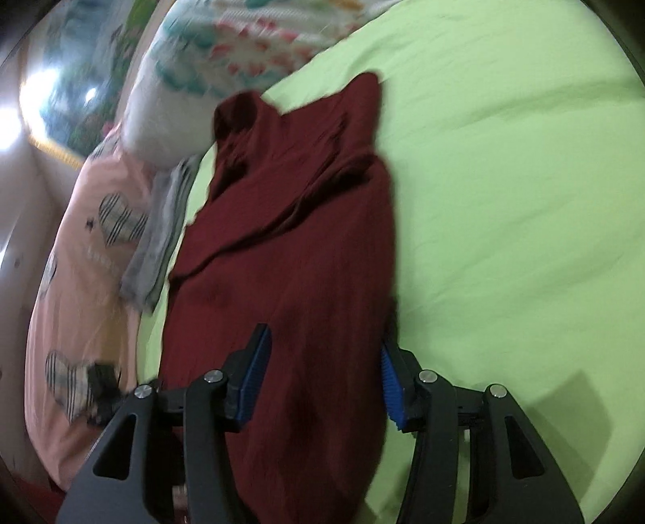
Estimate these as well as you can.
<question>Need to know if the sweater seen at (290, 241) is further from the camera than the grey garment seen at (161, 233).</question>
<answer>no</answer>
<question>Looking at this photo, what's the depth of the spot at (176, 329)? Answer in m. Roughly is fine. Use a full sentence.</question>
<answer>The z-distance from the camera to the spot at (176, 329) is 0.34 meters.</answer>
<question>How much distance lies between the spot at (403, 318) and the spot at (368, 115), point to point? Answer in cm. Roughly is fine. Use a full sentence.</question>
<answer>The actual distance between the spot at (403, 318) and the spot at (368, 115) is close to 17 centimeters.</answer>
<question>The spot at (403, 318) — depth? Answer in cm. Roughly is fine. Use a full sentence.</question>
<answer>Seen from the camera, the spot at (403, 318) lies at a depth of 10 centimeters.</answer>
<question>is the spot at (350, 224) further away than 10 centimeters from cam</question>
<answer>yes</answer>
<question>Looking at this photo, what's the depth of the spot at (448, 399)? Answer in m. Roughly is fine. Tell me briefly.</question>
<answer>The spot at (448, 399) is at a depth of 0.06 meters.</answer>
